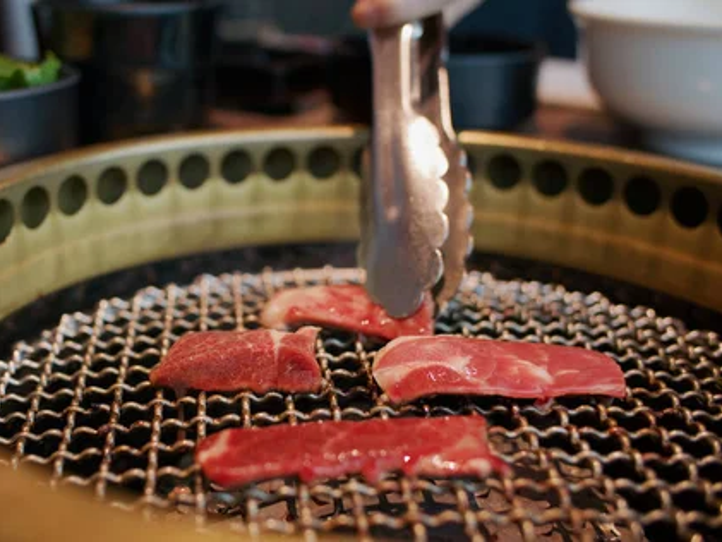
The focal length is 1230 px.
Q1. gripper aperture needed for the metal tongs at (414, 174)?
(a) 0.04 m (b) 0.02 m
A1. a

Q2. Need to know how long the sliced raw meat at (348, 450) is before moving on.
(a) 0.07 m (b) 0.04 m (c) 0.10 m
A2. c

Q3. In this picture, how far from the camera is the sliced raw meat at (348, 450)?
(a) 0.41 m (b) 0.27 m
A3. a

